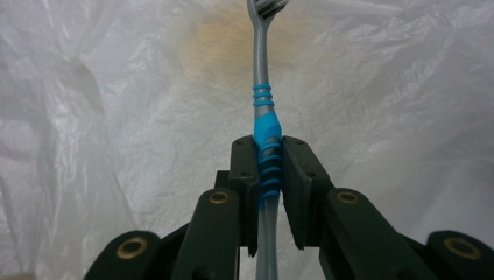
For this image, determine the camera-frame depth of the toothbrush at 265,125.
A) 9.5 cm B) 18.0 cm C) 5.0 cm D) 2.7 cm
A)

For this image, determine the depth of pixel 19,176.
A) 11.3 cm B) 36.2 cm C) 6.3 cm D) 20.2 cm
D)

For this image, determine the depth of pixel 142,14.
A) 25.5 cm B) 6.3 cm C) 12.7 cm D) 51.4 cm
A)

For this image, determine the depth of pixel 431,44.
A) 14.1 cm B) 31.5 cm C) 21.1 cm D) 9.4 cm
C)

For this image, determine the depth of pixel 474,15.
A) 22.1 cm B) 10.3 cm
A)

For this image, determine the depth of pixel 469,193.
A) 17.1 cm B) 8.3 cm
A)

